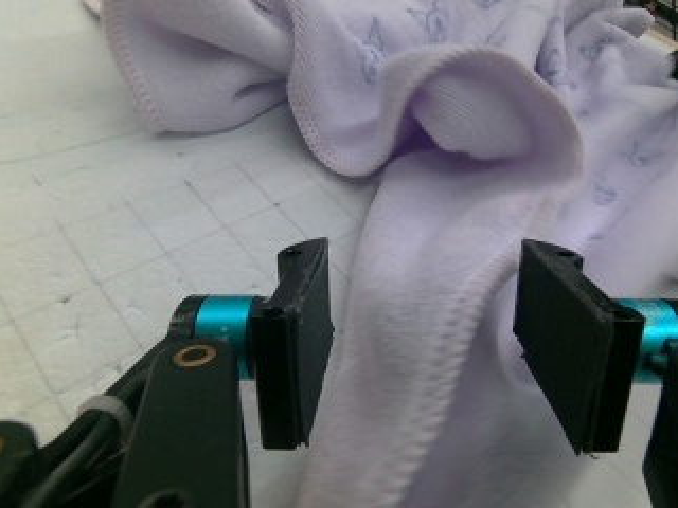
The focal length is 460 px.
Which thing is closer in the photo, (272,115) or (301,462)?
(301,462)

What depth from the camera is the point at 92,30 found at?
211 millimetres

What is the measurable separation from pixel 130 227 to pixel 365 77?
102 millimetres

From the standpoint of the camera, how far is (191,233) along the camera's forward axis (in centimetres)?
14.7

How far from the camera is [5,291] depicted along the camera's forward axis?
12.5 cm

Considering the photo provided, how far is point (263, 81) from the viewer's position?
7.24 inches

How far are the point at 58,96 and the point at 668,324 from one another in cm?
20.2

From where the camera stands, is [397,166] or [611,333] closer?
[611,333]

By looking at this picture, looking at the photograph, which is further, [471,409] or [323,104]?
[323,104]

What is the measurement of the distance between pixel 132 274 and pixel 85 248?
0.02m

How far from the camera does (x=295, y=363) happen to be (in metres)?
0.07

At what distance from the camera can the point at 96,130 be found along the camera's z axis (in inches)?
6.67

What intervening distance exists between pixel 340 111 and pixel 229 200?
5.6cm

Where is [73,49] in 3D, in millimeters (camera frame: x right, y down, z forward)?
(-109, -84, 199)

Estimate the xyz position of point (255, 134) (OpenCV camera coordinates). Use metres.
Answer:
(-0.032, -0.047, 0.184)

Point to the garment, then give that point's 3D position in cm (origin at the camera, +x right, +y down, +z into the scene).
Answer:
[482,117], at (4.9, -4.7, 15.3)

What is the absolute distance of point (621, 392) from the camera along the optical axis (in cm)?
6.8

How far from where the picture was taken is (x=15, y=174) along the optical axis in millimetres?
150
